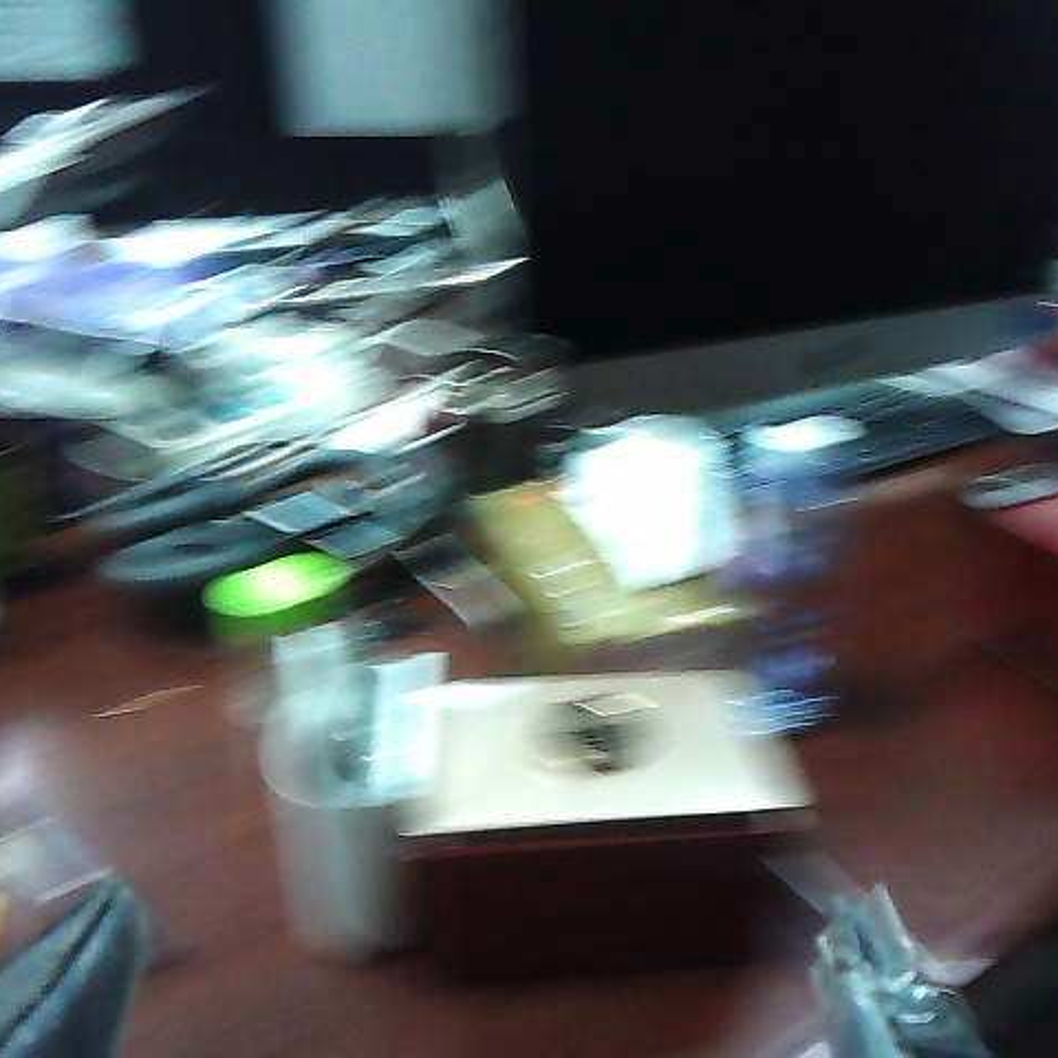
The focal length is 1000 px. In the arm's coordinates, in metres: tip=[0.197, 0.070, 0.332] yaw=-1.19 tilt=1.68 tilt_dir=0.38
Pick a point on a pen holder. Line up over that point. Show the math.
Pen holder: at (340, 818)
Where the gripper would land: below the image
Gap right in the image ≈ -0.089 m
Gap up in the image ≈ 0.248 m
Image right, in the arm's axes = (cos(yaw), sin(yaw)) = (cos(-1.19), sin(-1.19)) = (0.372, -0.928)
Image up, in the arm's axes = (-sin(yaw), cos(yaw)) = (0.928, 0.372)
Move = gap right · image right + gap up · image up = -0.089 · (0.372, -0.928) + 0.248 · (0.928, 0.372) = (0.197, 0.175) m
Goal = tip + move = (0.197, 0.070) + (0.197, 0.175) = (0.394, 0.245) m
Distance to move = √(0.197² + 0.175²) = 0.264 m
Already lined up (within 0.02 m)? 0.264 ≥ 0.02, so no
